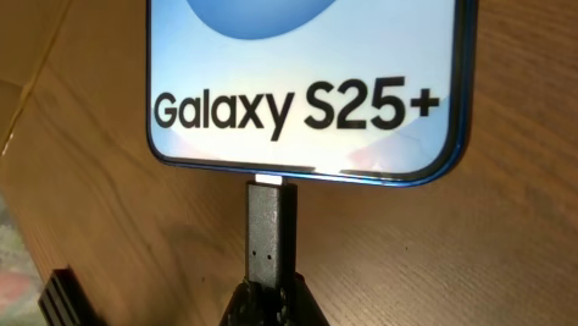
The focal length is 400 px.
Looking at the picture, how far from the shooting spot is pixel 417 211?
0.306m

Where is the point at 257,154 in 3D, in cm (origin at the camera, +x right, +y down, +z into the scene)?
(-0.7, -0.2, 8.4)

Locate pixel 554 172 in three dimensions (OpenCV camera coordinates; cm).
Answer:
(17.0, 0.6, 26.5)

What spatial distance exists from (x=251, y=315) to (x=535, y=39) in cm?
29.6

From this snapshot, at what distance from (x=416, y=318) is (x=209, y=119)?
10.26 inches

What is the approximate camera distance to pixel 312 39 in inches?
3.07

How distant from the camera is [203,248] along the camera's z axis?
1.355 ft

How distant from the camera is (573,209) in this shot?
10.10 inches

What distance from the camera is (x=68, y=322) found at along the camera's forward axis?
47.5 centimetres

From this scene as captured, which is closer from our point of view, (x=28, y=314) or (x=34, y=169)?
(x=34, y=169)

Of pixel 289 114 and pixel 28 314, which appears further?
pixel 28 314

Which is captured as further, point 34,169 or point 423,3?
point 34,169

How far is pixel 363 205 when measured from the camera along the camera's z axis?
12.96 inches

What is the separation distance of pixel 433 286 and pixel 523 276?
0.185ft

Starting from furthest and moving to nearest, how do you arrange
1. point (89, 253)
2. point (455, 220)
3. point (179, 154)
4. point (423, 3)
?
1. point (89, 253)
2. point (455, 220)
3. point (179, 154)
4. point (423, 3)

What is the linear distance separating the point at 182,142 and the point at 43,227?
638 mm

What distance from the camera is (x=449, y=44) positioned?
0.223 feet

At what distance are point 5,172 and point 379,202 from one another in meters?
0.733

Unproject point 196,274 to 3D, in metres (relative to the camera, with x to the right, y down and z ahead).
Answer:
(-0.098, 0.118, 0.412)

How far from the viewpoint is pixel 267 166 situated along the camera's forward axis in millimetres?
83

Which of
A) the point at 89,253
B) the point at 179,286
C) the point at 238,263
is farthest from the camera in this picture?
the point at 89,253

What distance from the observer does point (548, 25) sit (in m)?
0.283

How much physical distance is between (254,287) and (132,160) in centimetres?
46.2
